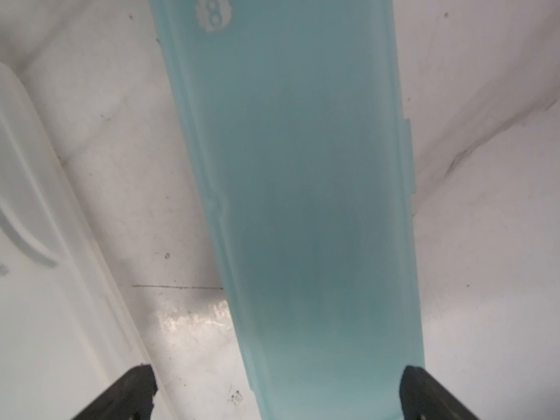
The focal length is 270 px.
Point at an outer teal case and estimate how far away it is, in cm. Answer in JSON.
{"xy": [281, 56], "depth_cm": 9.9}
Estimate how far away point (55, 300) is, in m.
0.118
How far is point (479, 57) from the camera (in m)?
0.105
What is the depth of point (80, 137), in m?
0.104
